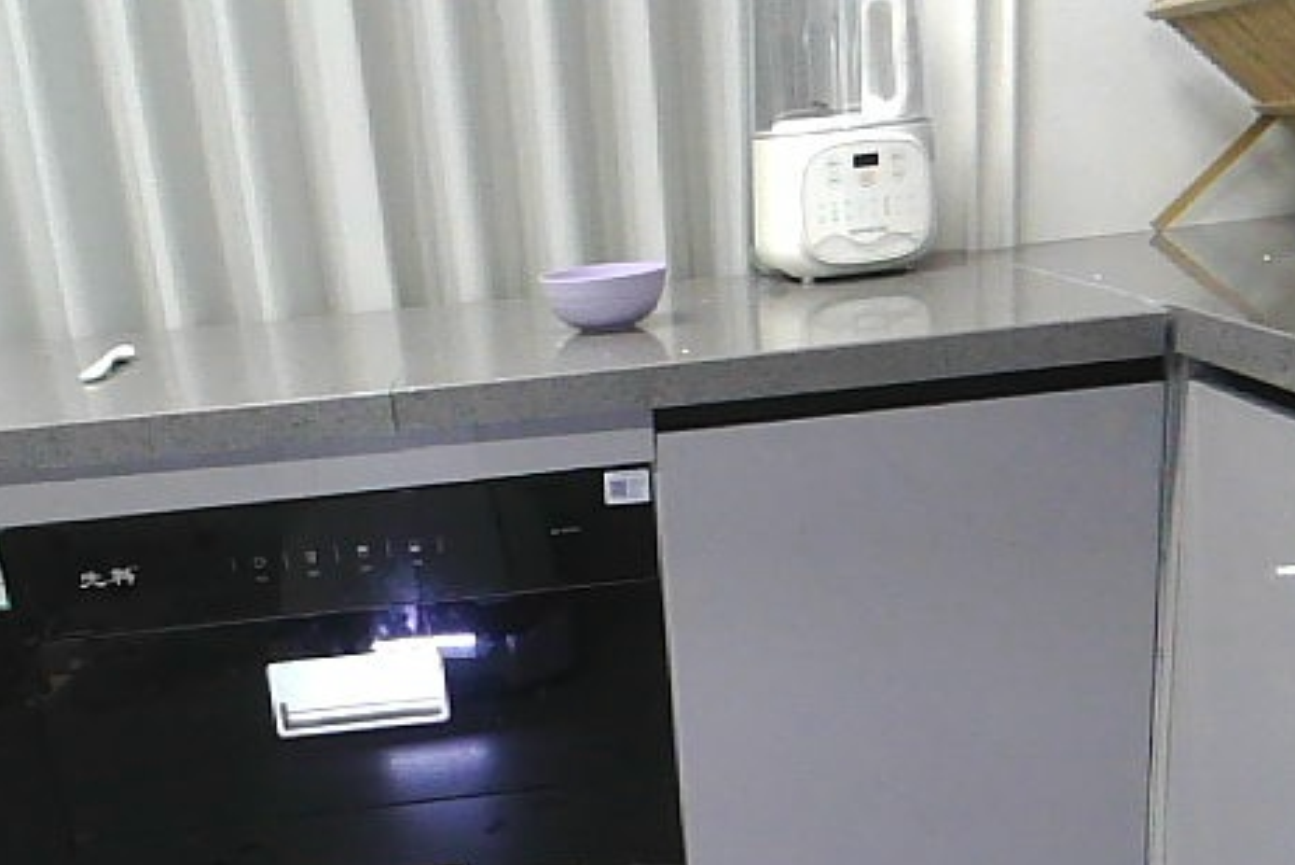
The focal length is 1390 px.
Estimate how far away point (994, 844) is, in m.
1.418
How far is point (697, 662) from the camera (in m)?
1.332
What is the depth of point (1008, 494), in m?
1.282
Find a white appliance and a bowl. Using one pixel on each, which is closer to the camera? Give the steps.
White appliance: pixel (843, 169), depth ≈ 158.2 cm
Bowl: pixel (605, 289), depth ≈ 138.3 cm
Comparison: 138.3 < 158.2
Answer: bowl
